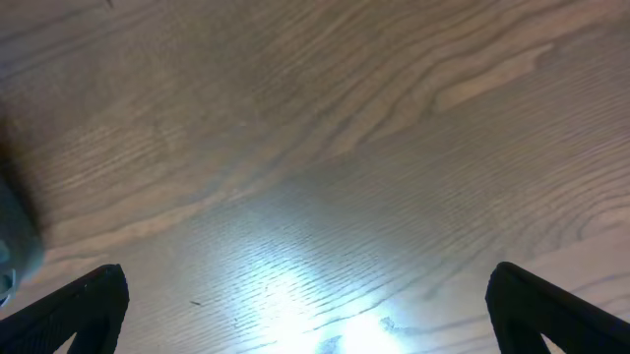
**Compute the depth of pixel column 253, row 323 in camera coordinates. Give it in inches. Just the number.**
13.5

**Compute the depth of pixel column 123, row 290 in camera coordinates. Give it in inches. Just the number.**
3.6

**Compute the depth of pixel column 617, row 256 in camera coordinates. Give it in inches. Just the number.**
12.8

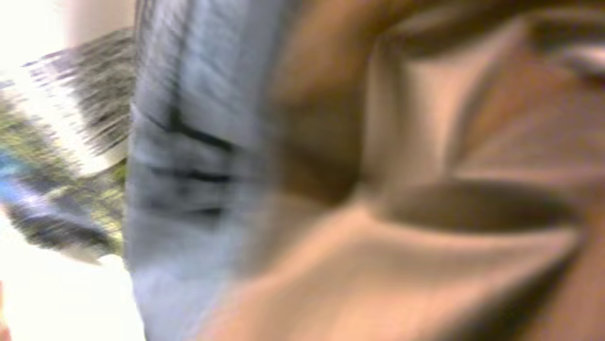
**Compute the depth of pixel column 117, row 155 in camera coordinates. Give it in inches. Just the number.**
5.0

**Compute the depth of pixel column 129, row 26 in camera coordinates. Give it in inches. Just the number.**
4.3

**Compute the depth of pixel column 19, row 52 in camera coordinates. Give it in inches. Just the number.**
4.6

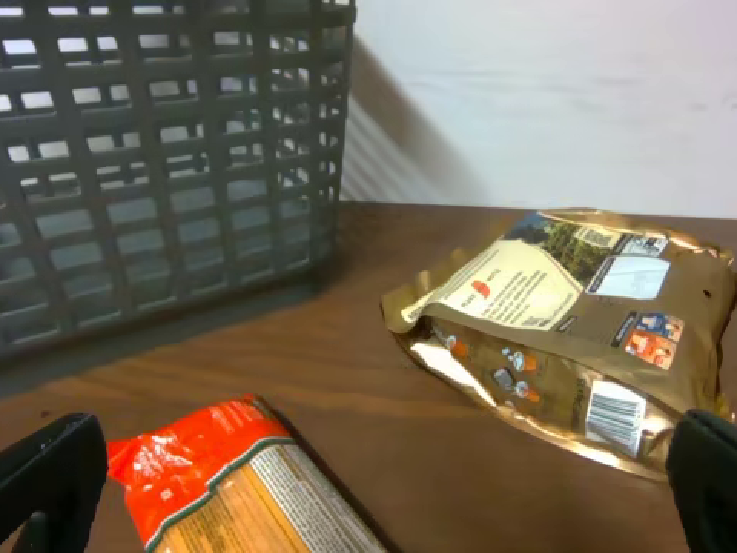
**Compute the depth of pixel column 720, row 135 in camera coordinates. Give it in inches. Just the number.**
21.1

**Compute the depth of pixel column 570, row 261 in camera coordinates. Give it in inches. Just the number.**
14.5

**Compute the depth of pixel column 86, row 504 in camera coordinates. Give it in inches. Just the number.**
3.6

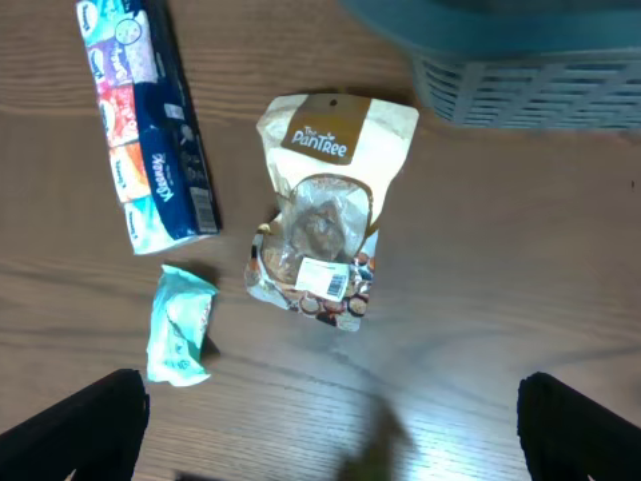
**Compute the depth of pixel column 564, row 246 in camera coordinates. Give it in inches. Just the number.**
15.6

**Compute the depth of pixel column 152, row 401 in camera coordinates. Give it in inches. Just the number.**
19.0

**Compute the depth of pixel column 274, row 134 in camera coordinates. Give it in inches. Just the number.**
16.1

